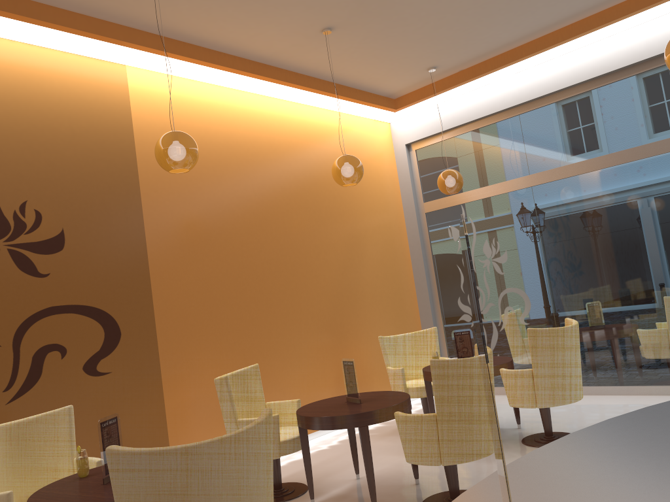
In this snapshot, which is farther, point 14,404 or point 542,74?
point 542,74

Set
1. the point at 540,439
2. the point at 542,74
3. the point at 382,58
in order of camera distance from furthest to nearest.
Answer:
1. the point at 542,74
2. the point at 382,58
3. the point at 540,439

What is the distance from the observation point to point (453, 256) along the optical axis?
25.4ft

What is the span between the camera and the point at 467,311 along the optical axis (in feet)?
25.1

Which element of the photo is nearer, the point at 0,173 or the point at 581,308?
the point at 0,173

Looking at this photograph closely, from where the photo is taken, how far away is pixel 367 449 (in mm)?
3967

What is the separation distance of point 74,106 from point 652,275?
5892mm

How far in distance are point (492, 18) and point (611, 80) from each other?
1652mm

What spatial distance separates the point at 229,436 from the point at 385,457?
128 inches

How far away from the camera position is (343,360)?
451cm

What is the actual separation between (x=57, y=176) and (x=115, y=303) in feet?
3.72

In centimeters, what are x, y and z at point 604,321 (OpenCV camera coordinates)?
(301, 79, 649)

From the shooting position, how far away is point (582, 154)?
21.6 feet

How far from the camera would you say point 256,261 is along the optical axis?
6077mm

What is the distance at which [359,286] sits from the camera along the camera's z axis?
7.21 meters

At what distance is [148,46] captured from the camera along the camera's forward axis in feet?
16.5

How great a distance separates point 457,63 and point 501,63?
0.50 m

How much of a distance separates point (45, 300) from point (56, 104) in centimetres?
162

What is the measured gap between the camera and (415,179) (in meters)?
8.12

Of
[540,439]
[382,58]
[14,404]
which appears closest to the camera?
[14,404]

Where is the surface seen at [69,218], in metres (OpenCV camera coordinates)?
(-2.16, -0.26, 4.71)

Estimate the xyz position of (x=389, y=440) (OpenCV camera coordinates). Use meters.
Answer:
(0.55, 1.92, 5.87)

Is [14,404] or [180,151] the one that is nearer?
[180,151]
